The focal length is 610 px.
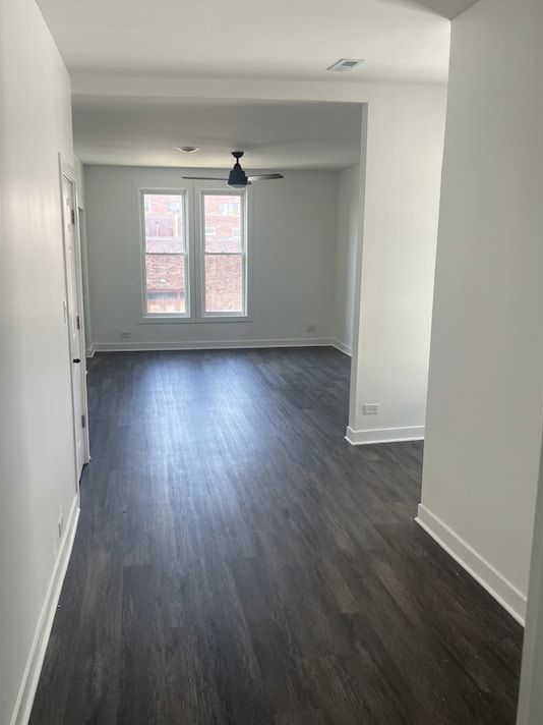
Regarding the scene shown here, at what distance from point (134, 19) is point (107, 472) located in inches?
111

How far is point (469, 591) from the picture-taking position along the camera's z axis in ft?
9.49

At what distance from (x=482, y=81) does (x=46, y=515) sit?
111 inches

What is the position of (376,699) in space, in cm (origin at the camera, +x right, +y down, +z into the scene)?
(38, 120, 216)

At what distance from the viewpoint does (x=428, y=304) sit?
4959 mm

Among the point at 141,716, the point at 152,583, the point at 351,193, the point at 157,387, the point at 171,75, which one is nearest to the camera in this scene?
the point at 141,716

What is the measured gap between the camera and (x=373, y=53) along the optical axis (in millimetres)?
3726

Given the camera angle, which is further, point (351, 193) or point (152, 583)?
point (351, 193)

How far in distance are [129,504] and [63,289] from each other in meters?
1.38

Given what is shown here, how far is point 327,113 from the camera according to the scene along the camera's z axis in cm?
498

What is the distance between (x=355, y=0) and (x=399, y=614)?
110 inches

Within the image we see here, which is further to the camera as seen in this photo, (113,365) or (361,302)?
(113,365)

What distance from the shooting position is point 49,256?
2.96 m

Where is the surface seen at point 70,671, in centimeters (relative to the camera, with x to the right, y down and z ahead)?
(-76, 117, 226)

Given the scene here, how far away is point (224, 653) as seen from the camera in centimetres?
239

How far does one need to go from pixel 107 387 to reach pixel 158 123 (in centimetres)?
291

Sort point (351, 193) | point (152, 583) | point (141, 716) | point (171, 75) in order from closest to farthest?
point (141, 716)
point (152, 583)
point (171, 75)
point (351, 193)

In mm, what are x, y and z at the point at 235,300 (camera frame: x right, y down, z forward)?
(-569, -962, 9568)

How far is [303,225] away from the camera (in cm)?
946

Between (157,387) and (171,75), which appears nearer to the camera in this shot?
(171,75)

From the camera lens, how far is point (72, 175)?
4.07 m

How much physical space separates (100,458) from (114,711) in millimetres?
2668

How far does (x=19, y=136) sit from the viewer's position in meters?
2.30
